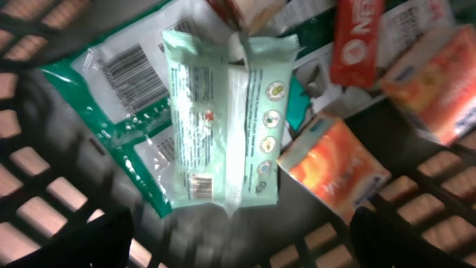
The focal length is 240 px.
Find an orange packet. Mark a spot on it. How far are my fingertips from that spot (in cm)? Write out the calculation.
Where the fingertips would meet: pixel (237, 219), depth ≈ 9.5 cm
Orange packet: pixel (328, 161), depth ≈ 16.5 cm
Ahead = object depth − fingertip depth = 16.5 − 9.5 = 7.0 cm
Right of the fingertips ≈ 6.1 cm
Down from the fingertips ≈ -1.5 cm
Total distance = √(ahead² + right² + down²) = √(7.0² + 6.1² + (-1.5)²) = 9.4 cm
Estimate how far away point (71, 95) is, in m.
0.163
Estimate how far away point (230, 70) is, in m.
0.143
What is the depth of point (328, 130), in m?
0.163
